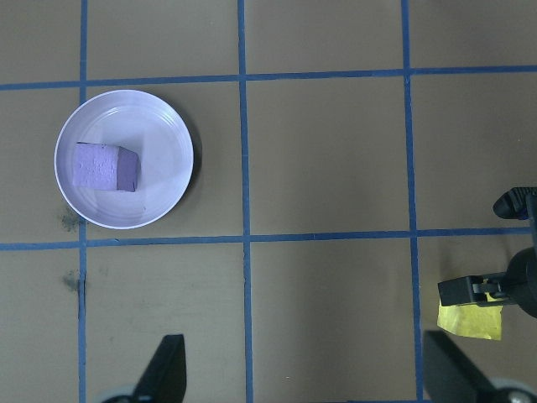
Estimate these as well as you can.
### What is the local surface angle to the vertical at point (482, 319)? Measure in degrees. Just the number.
84

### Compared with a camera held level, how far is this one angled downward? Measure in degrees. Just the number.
86

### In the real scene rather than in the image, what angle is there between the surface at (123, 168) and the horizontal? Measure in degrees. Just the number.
85

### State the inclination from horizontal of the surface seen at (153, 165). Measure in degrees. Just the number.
1

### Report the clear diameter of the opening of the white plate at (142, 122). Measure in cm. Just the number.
18.9

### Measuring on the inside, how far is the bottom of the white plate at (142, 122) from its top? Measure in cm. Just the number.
2.3

